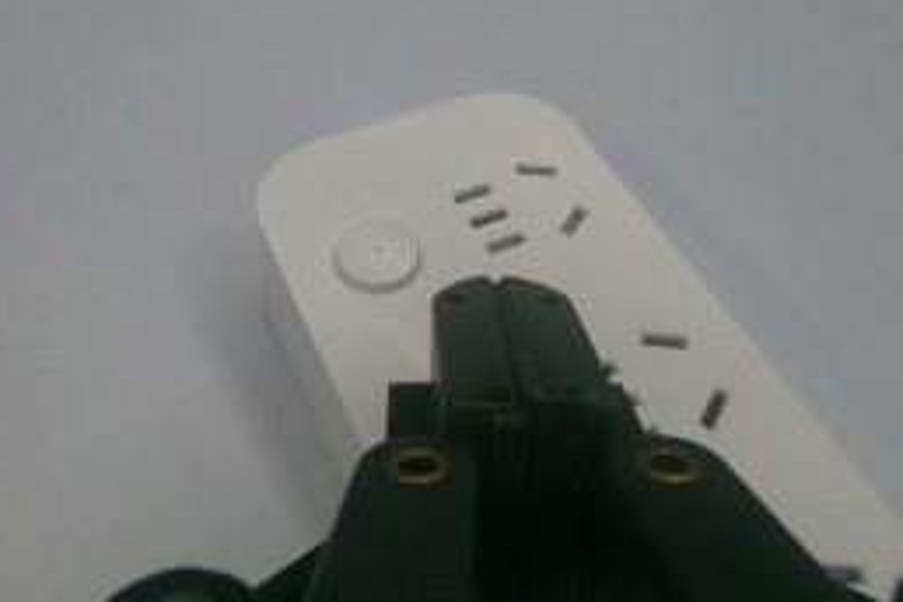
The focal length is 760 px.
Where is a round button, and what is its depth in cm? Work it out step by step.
Location: (376, 253)
Endpoints: (337, 259), (418, 259)
Apparent size = 418 - 337 = 81 px
True size ≈ 1.4 cm
Depth = focal length * true size / apparent size = 760 * 1.4 / 81 = 13.1 cm
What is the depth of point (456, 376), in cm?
7.7
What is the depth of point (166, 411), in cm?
15.0
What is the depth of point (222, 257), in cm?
17.2
